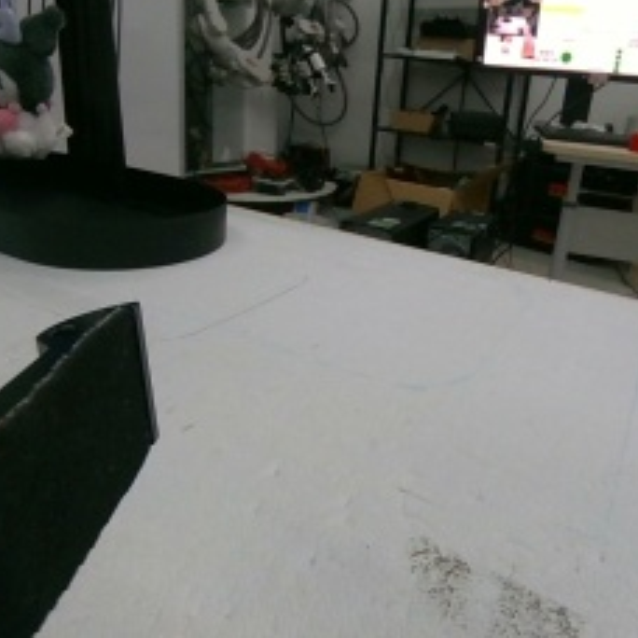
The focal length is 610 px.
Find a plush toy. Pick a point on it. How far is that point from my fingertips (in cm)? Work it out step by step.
Where the fingertips would meet: at (423, 336), depth ≈ 11.2 cm
Plush toy: at (9, 71), depth ≈ 48.1 cm
Forward = object depth - fingertip depth = 48.1 - 11.2 = 36.9 cm
Right of the fingertips ≈ -30.0 cm
Down from the fingertips ≈ -19.0 cm
Distance = √(forward² + right² + down²) = √(36.9² + (-30.0)² + (-19.0)²) = 51.2 cm
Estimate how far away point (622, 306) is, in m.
0.392
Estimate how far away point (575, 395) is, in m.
0.277
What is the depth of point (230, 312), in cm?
33.2
